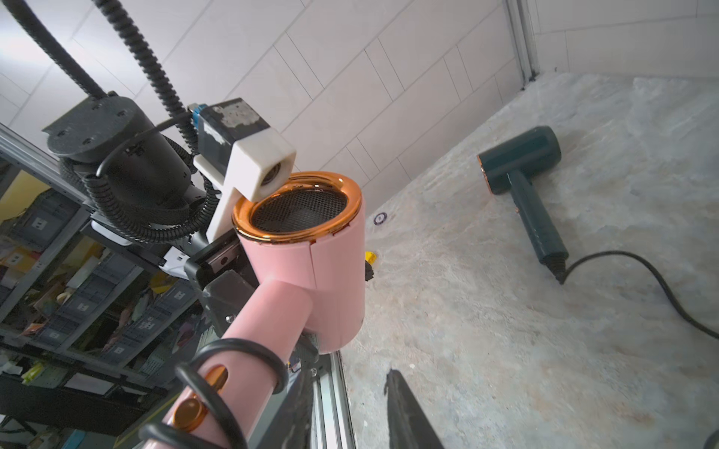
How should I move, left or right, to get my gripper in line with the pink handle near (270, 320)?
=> Left, that's it.
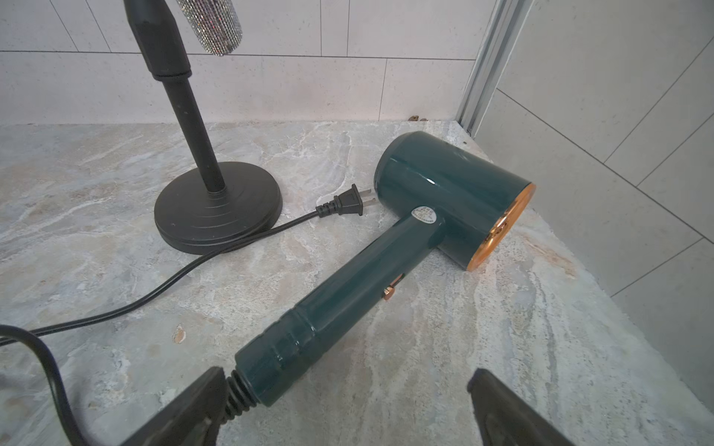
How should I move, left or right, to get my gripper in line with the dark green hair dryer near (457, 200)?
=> Right, that's it.
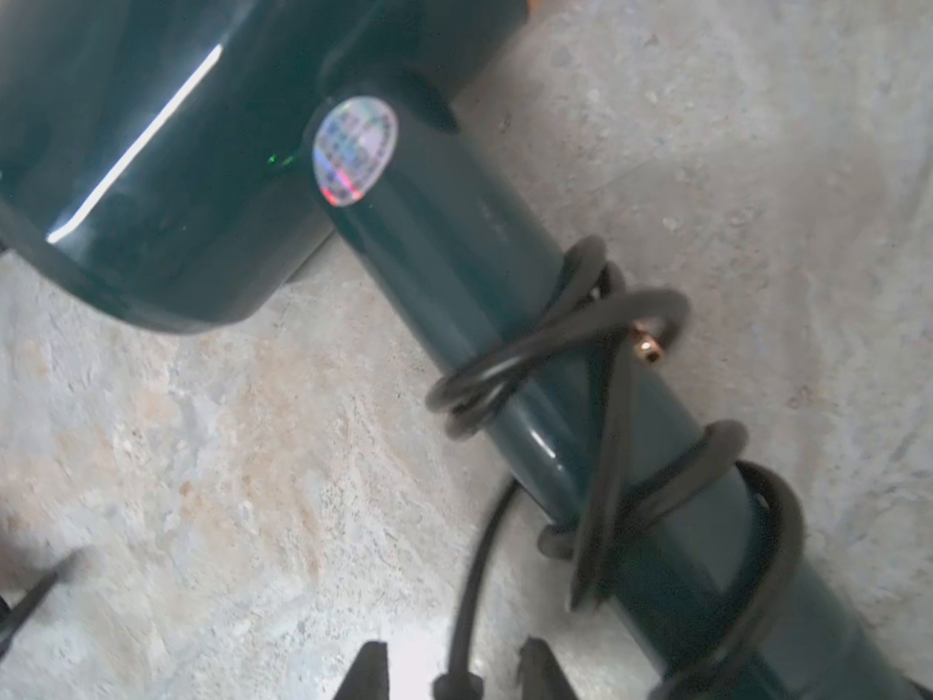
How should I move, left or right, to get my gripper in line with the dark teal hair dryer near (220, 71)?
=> Left, that's it.
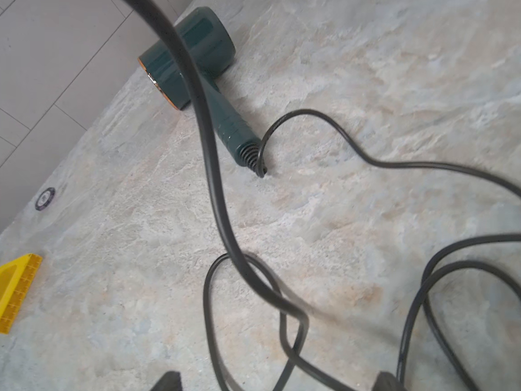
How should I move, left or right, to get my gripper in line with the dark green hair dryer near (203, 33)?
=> Left, that's it.
